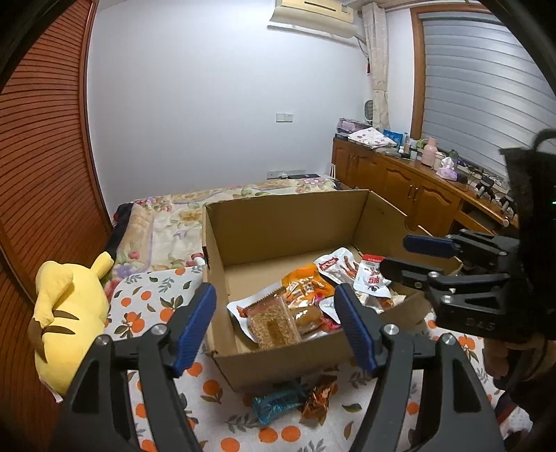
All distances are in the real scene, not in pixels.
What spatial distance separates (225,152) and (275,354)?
202.2cm

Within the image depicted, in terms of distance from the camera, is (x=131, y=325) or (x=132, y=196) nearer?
(x=131, y=325)

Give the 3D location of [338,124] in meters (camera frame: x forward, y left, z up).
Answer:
(2.075, -0.685, 1.171)

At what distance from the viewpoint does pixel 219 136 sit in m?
1.81

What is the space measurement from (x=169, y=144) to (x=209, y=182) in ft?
1.87

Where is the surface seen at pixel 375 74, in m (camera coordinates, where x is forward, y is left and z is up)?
(1.540, -0.987, 1.561)

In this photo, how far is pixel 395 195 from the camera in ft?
4.97

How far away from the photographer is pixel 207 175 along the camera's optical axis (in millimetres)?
1970

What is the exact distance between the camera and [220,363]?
0.13 meters

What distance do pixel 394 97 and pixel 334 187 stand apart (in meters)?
1.31

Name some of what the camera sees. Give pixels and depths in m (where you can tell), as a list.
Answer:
- teal-wrapped bar (276, 405): 0.166 m
- cardboard box (285, 222): 0.366 m
- clear-wrapped brown cake bar (273, 325)
- yellow plush toy (71, 313)
- orange-print bedsheet (149, 302): 0.292 m
- copper foil candy (318, 399): 0.173 m

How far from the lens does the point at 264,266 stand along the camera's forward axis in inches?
15.01

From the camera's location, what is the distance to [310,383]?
20.6 cm

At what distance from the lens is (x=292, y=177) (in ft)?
7.38

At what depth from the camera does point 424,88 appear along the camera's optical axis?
4.161 feet

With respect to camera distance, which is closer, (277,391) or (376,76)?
(277,391)

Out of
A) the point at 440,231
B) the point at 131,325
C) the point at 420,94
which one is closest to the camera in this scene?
the point at 131,325

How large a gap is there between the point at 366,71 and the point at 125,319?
282.4cm
